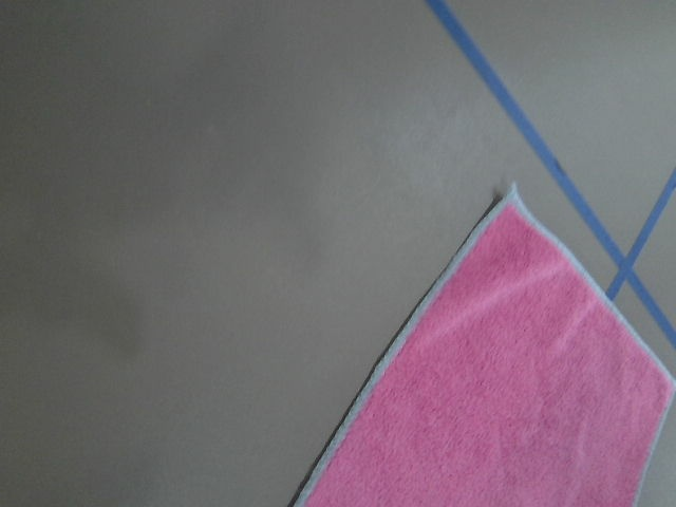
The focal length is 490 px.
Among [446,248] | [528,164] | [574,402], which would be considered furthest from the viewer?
[574,402]

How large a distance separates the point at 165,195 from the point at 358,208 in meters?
0.093

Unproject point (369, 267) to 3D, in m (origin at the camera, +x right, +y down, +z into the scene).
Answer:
(0.016, 0.006, 0.251)

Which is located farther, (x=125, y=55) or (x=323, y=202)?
(x=323, y=202)

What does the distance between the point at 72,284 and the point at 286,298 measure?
90mm

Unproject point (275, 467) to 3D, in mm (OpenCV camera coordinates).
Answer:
(-30, 101, 234)

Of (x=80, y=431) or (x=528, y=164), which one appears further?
(x=528, y=164)

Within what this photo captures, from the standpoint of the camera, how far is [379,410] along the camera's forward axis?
10.16 inches

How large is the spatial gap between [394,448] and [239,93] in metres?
0.196

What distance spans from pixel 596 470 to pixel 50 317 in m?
0.355

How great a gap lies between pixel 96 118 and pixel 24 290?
0.234ft

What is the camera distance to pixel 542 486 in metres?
0.318

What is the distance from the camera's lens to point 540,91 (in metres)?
0.298

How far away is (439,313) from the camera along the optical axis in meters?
0.271

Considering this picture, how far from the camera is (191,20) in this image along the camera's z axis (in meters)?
0.206

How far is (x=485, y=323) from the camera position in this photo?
0.942 ft

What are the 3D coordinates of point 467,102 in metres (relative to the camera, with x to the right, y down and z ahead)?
(0.072, -0.085, 0.273)

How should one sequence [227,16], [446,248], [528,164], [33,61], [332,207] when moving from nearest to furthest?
[33,61]
[227,16]
[332,207]
[446,248]
[528,164]

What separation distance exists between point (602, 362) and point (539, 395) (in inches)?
2.50

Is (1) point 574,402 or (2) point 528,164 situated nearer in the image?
(2) point 528,164

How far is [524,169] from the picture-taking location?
0.296m

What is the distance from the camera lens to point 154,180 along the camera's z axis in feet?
0.664

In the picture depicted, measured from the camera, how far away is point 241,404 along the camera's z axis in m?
0.225
